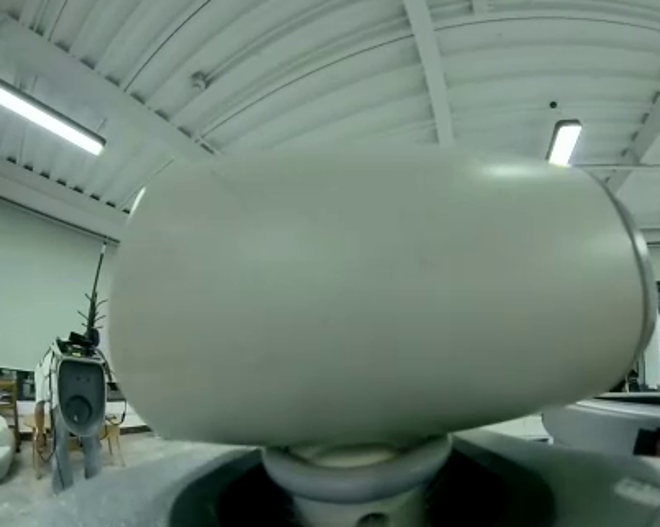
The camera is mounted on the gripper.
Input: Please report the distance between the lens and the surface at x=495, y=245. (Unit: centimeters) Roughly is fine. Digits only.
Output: 6
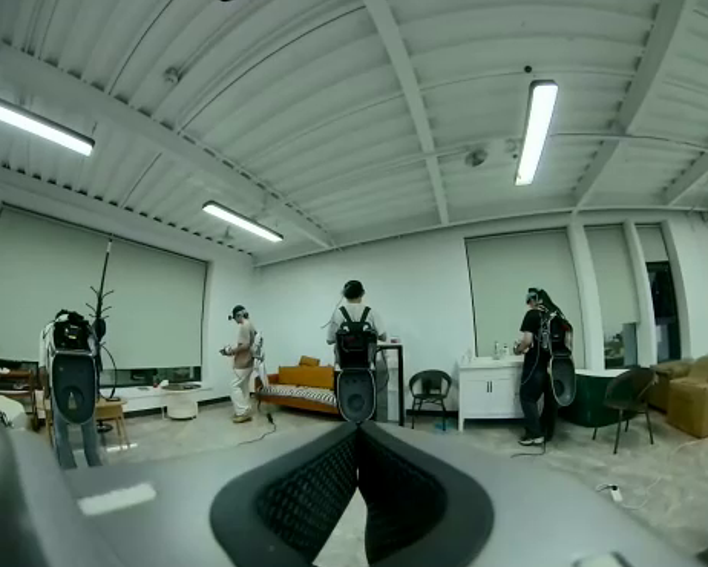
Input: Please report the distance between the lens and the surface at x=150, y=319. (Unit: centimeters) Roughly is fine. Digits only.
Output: 297
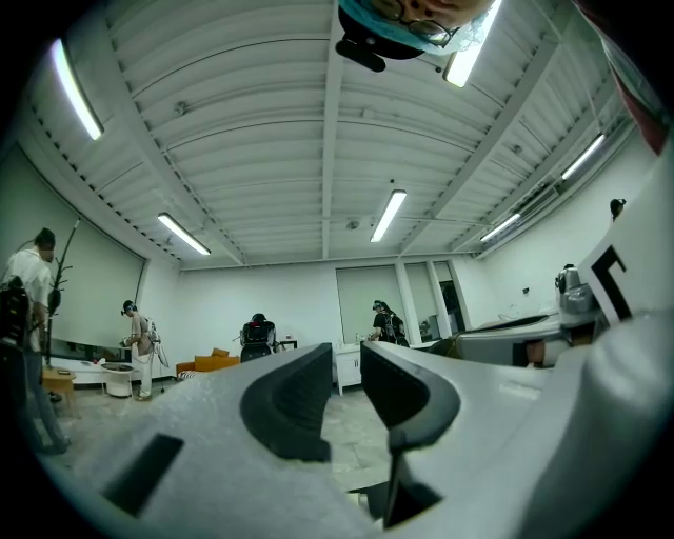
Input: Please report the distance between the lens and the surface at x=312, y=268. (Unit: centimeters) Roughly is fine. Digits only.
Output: 379
